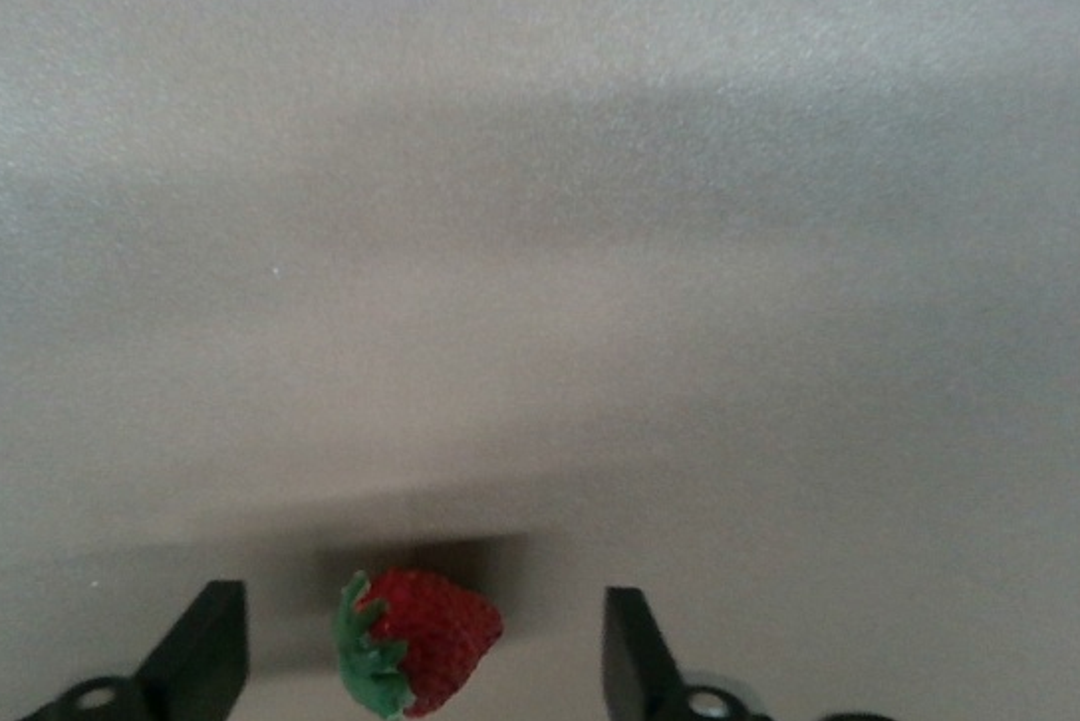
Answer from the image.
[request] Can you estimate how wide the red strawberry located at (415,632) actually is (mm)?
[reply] 31
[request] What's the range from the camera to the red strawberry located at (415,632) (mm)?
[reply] 154
